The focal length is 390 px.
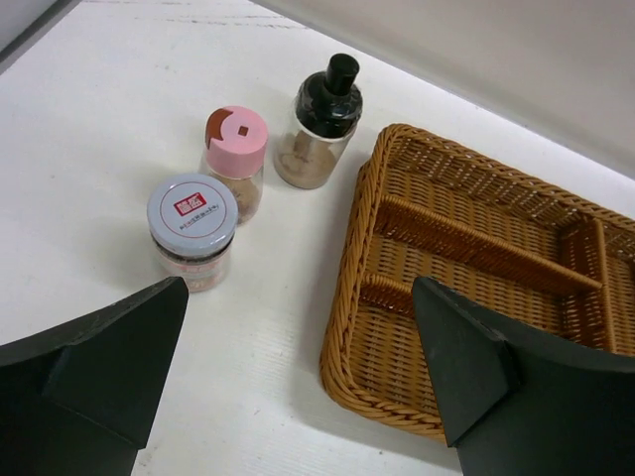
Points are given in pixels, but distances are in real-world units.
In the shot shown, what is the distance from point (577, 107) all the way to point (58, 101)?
66.5 cm

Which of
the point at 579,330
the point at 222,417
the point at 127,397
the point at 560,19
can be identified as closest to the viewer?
the point at 127,397

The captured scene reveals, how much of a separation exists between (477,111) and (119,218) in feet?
1.619

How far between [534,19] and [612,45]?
0.333ft

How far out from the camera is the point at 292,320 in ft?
1.154

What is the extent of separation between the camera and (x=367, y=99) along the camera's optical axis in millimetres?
503

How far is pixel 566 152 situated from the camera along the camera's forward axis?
57.1 cm

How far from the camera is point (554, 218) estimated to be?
0.458m

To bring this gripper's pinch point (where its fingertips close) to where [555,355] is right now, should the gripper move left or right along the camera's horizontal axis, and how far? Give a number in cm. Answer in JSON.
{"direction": "right", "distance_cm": 5.0}

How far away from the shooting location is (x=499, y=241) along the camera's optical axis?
376mm

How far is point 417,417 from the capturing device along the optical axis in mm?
282

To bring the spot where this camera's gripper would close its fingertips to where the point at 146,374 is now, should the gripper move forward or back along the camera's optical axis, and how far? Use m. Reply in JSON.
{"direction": "back", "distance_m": 0.032}

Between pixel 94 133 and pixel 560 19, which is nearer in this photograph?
pixel 94 133

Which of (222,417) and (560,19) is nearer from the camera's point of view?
(222,417)

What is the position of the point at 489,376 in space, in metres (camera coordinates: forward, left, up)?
(0.085, -0.040, -0.029)

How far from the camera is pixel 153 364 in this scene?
12.2 cm

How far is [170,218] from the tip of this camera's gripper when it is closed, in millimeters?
147

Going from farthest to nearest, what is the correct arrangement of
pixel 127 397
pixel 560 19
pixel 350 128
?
pixel 560 19 → pixel 350 128 → pixel 127 397

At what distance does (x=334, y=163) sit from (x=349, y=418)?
238 mm

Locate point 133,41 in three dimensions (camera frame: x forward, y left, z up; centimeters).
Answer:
(44.0, 20.3, 23.2)

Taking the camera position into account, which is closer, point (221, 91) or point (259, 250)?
point (259, 250)

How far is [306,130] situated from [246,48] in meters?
0.218

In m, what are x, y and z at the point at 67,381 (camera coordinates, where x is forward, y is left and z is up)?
(0.081, 0.051, -0.029)

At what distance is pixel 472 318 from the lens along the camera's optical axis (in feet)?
0.319

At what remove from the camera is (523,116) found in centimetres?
58.6

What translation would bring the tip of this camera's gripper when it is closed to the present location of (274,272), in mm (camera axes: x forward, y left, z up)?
(217, 29, -11)

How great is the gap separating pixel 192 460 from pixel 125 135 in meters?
0.305
